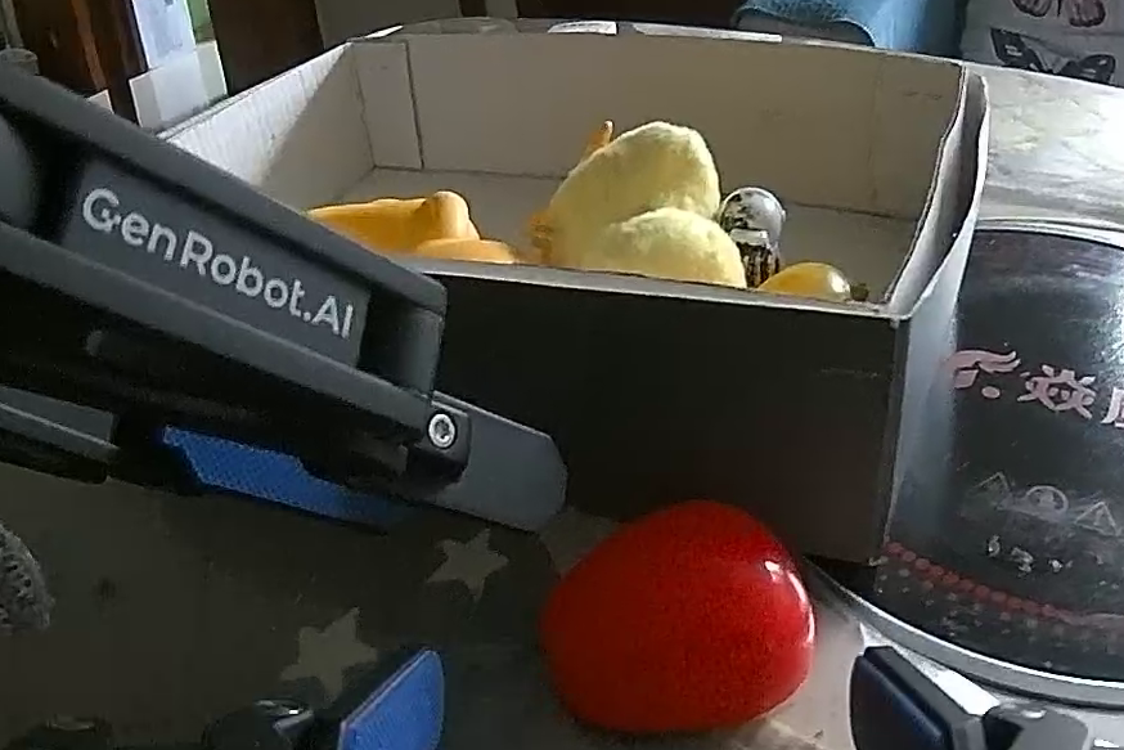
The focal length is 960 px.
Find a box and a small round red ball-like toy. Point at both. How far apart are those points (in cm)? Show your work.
Box: at (777, 408), depth ≈ 20.6 cm
Small round red ball-like toy: at (684, 623), depth ≈ 18.5 cm
Offset across the image ≈ 4.7 cm
Depth offset = 20.6 − 18.5 = 2.1 cm
Total distance = √(offset across the image² + depth offset²) = √(4.7² + 2.1²) = 5.1 cm
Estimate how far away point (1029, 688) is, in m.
0.20
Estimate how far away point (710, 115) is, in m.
0.37
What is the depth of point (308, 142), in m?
0.39
